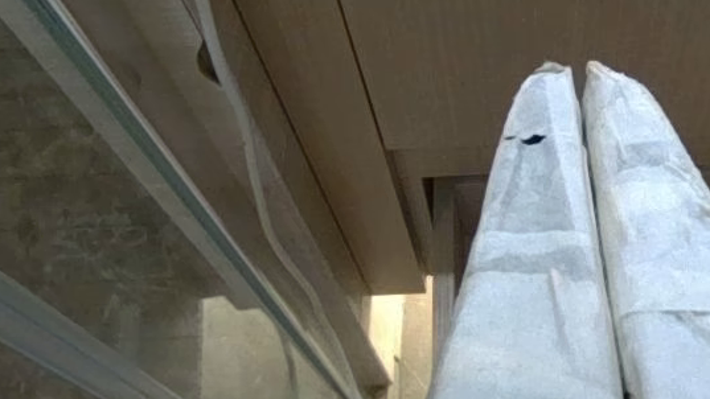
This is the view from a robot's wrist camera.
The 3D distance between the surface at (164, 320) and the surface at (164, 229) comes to 0.048 meters.
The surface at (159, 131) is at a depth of 0.465 meters.
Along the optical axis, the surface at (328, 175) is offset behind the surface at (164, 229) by 0.180 meters.
